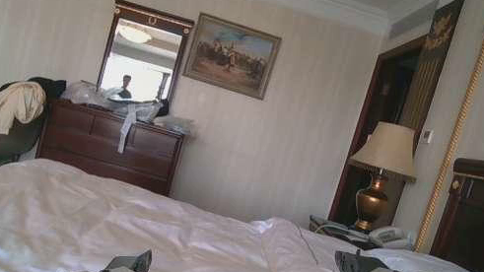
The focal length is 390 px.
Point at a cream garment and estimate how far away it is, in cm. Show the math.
Position in the image: (20, 102)
Edge pixels: (4, 90), (24, 123)
Apparent size = sqrt((24 - 4)^2 + (123 - 90)^2) = 39 px
True size ≈ 30.0 cm
Depth = focal length * true size / apparent size = 390 * 30.0 / 39 = 300.0 cm
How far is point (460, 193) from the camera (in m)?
1.970
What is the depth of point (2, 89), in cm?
302.3
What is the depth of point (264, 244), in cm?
149.3
